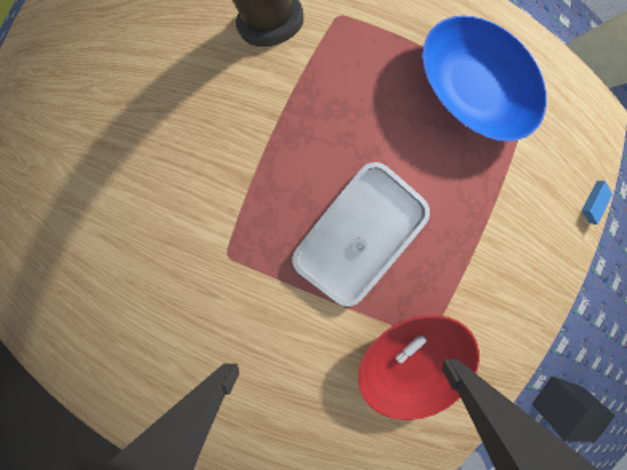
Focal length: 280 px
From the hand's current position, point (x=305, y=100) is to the left.
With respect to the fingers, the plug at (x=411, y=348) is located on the right.
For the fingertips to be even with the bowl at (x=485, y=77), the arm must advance 25 centimeters.
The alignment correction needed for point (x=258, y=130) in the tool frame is 10 centimeters to the left and 15 centimeters up.
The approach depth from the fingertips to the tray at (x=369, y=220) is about 24 centimeters.
